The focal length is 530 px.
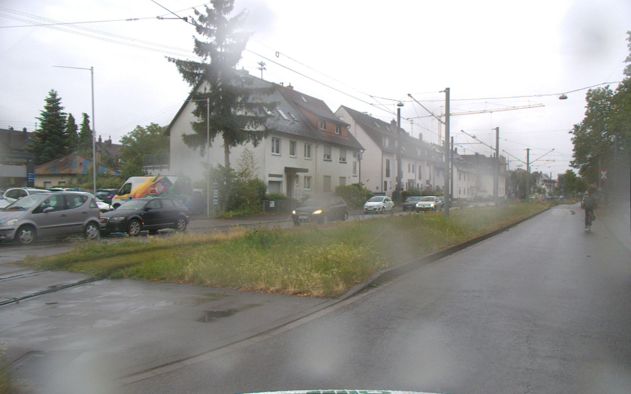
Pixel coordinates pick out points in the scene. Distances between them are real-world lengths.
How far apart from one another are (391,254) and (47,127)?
6112 centimetres

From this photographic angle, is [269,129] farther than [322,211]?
Yes

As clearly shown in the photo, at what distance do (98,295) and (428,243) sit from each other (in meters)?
8.31

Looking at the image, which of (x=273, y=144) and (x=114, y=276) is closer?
(x=114, y=276)

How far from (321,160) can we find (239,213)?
18.8m

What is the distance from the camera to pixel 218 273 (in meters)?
8.74

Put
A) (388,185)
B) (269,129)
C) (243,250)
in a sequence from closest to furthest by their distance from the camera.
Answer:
(243,250) < (269,129) < (388,185)

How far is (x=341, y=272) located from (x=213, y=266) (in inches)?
85.1

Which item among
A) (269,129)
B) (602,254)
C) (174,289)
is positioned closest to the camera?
(174,289)

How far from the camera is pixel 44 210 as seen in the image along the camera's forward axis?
55.0 ft

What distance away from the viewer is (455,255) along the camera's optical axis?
12.9 m

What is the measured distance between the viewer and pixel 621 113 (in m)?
38.5

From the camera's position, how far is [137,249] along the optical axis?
1281 centimetres

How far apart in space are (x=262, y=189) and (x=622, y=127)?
26513mm

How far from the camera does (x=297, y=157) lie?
47443mm

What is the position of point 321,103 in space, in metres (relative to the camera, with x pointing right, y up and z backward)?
(0.13, 10.15, -62.32)

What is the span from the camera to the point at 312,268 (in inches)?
333

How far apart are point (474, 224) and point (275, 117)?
88.4 feet

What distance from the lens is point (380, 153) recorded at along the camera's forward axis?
2679 inches

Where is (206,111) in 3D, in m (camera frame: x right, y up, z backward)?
(-8.02, 5.55, -37.46)

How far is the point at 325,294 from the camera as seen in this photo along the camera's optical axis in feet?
25.2

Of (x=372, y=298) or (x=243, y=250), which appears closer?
(x=372, y=298)

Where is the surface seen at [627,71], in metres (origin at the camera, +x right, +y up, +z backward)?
(21.58, 8.21, -37.36)
